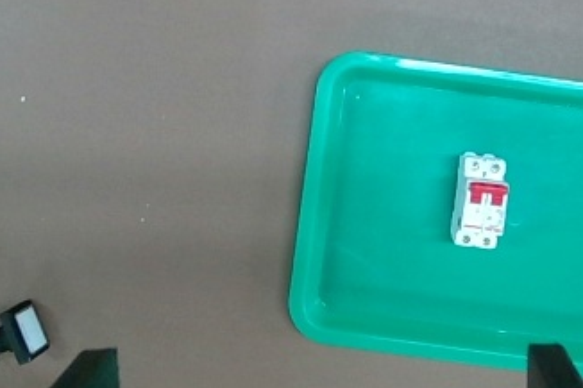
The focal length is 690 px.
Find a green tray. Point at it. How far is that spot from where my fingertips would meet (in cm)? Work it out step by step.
Where the fingertips would meet: pixel (323, 358), depth ≈ 16.4 cm
Green tray: pixel (573, 278), depth ≈ 64.0 cm
Forward = object depth - fingertip depth = 64.0 - 16.4 = 47.6 cm
Right of the fingertips ≈ 19.9 cm
Down from the fingertips ≈ 9.9 cm
Distance = √(forward² + right² + down²) = √(47.6² + 19.9² + 9.9²) = 52.5 cm
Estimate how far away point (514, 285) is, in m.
0.641
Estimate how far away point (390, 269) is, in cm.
64.2
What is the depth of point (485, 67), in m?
0.636
